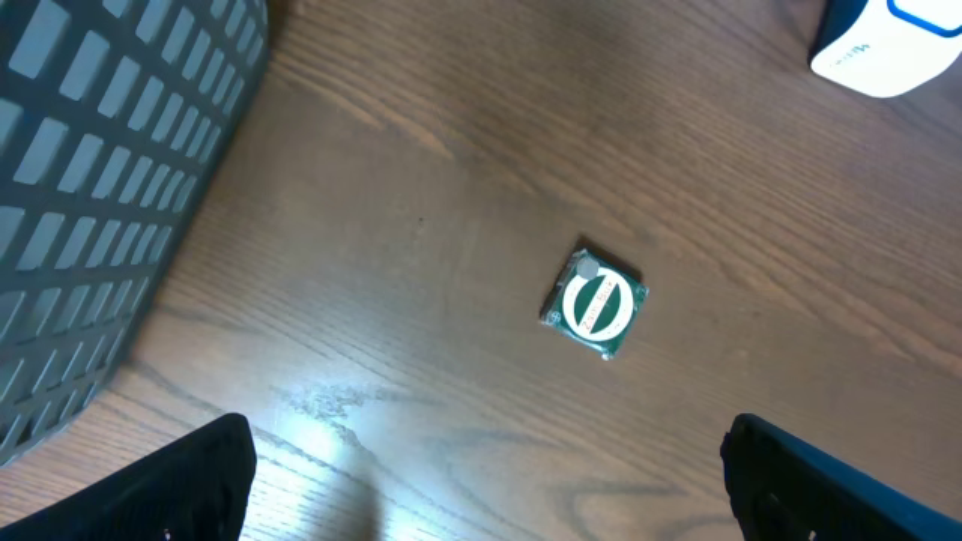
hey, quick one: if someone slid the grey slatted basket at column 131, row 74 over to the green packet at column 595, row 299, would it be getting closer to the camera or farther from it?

farther

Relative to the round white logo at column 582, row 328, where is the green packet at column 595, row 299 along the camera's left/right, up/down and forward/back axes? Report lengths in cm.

1.1 right, then 2.2 up, then 0.1 forward

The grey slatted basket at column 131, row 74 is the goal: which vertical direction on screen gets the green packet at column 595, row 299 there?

up

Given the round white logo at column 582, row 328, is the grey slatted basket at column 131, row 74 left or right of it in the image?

left

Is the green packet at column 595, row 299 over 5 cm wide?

yes

